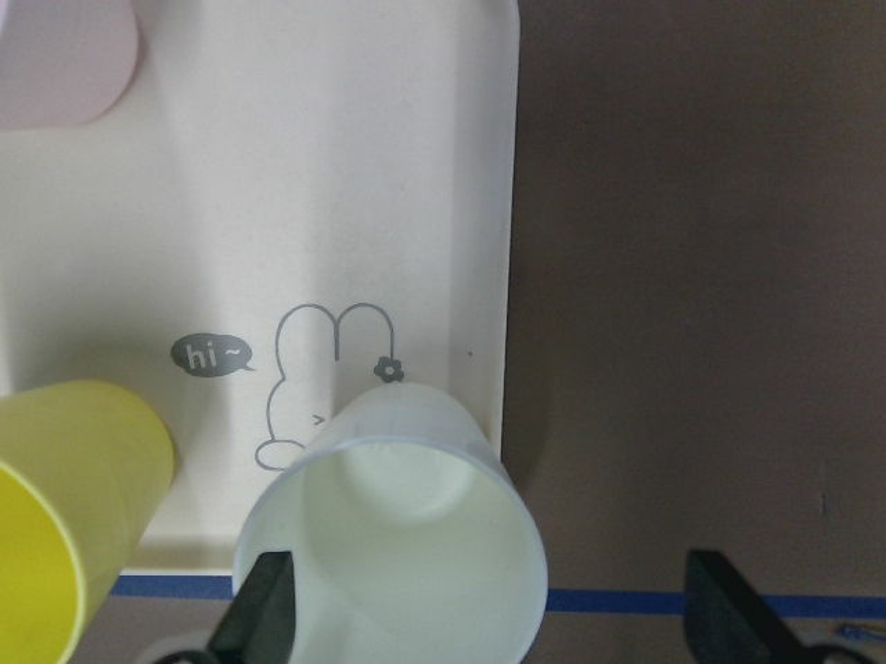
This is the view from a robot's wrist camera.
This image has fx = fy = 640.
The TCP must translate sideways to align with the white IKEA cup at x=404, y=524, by 3 cm left.
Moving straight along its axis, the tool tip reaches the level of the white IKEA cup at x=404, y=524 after 8 cm.
